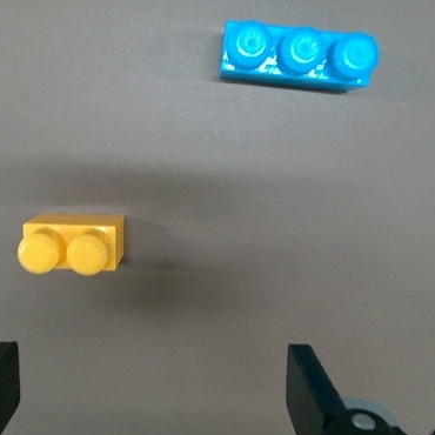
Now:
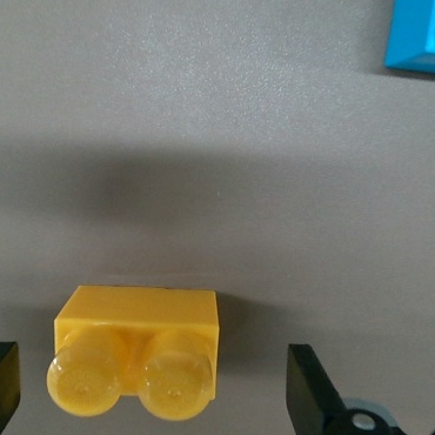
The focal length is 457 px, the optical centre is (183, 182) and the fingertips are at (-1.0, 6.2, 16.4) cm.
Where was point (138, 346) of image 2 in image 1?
[71, 238]
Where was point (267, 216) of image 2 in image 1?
[153, 169]
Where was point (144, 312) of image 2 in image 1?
[77, 222]
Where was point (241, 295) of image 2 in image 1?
[140, 218]
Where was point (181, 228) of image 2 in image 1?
[102, 177]
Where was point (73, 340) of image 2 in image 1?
[34, 233]
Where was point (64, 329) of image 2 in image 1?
[28, 228]
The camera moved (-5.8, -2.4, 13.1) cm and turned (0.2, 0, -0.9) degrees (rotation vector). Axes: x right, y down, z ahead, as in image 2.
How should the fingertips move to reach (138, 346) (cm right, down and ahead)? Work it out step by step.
Match in image 1: (71, 238)
Lens distortion: small
Without the rotation = (71, 238) rotated by (-0.2, 0, 0.9) degrees = (70, 238)
Shift in y = 238 − 346 = -108 px
Pixels from centre = 238 − 182 = 56 px
Depth = (focal length × move down − pixels from centre × move ahead) / shift = (457 × (-2.4) − 56 × 13.1) / (-108) = (-1096.8 − 733.6) / (-108) = -1830.4 / (-108) = 16.9 cm
Right of the camera = (x − centre x) × depth / focal length = (138 − 183) × 16.9 / 457 = -1.7 cm
Down from the camera = (y − centre y) × depth / focal length = (346 − 182) × 16.9 / 457 = 6.1 cm
From the fingertips = (right, down, depth) − fingertips = (-1.7, 6.1, 16.9) − (-1.0, 6.2, 16.4) = (-0.7, -0.1, 0.5) cm
Would closing now pinch that exact spot? yes
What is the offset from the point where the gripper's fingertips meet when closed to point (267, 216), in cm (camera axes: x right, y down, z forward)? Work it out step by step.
Match in image 1: (153, 169)
Lens distortion: small
Without the rotation = (153, 169) rotated by (-0.2, 0, 0.9) degrees = (153, 170)
Shift in x = 153 − 267 = -114 px
Pixels from centre = 153 − 183 = -30 px
Depth = (focal length × move right − pixels from centre × move ahead) / shift = (457 × (-5.8) − (-30) × 13.1) / (-114) = (-2650.6 − (-393)) / (-114) = -2257.6 / (-114) = 19.8 cm
Right of the camera = (x − centre x) × depth / focal length = (267 − 183) × 19.8 / 457 = 3.6 cm
Down from the camera = (y − centre y) × depth / focal length = (216 − 182) × 19.8 / 457 = 1.5 cm
From the fingertips = (right, down, depth) − fingertips = (3.6, 1.5, 19.8) − (-1.0, 6.2, 16.4) = (4.6, -4.7, 3.4) cm
Would closing now pinch that exact spot? no
